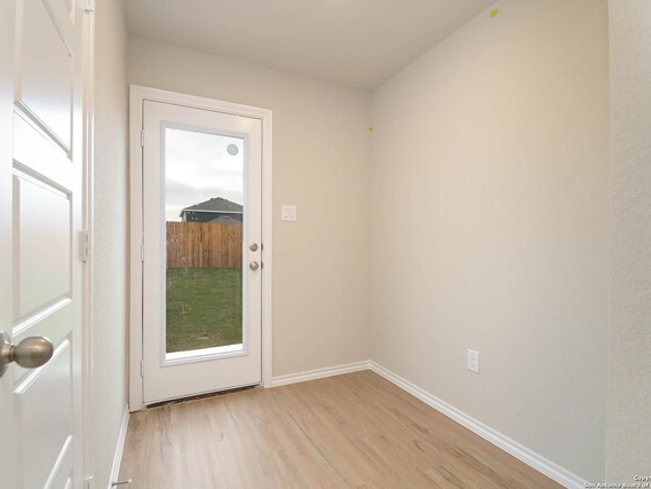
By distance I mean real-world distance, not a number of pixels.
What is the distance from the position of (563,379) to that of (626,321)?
79cm

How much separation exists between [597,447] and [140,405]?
8.34 feet

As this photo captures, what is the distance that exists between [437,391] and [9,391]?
7.60 feet

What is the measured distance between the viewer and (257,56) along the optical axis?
7.92 feet

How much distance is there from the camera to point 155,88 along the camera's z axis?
2204 mm

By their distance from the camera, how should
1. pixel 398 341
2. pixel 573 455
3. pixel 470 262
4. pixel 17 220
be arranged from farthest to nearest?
pixel 398 341
pixel 470 262
pixel 573 455
pixel 17 220

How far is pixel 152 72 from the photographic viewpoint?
87.3 inches

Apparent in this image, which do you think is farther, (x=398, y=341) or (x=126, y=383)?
(x=398, y=341)

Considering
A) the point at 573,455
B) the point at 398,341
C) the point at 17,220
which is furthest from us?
the point at 398,341

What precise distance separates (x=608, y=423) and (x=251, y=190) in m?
2.27

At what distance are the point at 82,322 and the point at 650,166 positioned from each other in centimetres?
172

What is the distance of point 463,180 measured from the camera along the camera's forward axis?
83.6 inches

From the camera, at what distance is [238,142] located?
2.52 meters

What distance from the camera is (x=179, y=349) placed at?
2.35 metres

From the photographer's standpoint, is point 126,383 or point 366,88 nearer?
point 126,383

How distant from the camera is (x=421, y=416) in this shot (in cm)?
217

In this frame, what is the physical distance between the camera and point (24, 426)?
58 centimetres

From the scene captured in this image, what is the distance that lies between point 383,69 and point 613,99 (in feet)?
6.22

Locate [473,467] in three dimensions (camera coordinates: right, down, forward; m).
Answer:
(0.74, 1.13, 1.69)

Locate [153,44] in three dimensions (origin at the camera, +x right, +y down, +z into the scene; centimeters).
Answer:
(-117, -137, 221)

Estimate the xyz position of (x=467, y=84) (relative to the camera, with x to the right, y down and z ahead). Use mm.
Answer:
(887, -1005, 2095)

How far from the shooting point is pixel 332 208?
9.31ft
